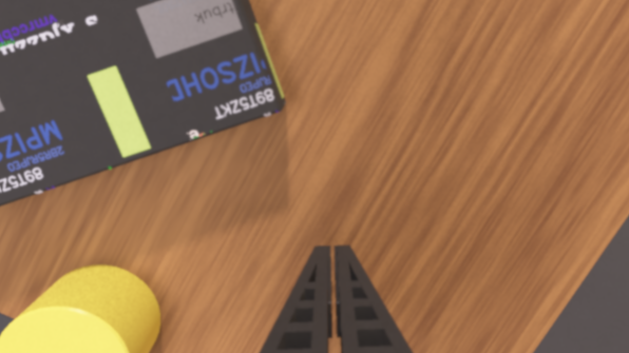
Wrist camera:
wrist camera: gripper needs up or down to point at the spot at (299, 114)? Up.
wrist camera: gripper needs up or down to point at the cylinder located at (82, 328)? Down.
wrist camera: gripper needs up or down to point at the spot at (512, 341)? Down.
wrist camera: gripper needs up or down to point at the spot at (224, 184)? Up.
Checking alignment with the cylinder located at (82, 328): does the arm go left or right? Left.
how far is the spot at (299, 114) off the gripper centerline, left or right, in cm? Left: 1.0 cm.
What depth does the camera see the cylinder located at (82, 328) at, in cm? ~12.5 cm.
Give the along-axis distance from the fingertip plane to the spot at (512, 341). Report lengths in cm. ~1.1 cm.
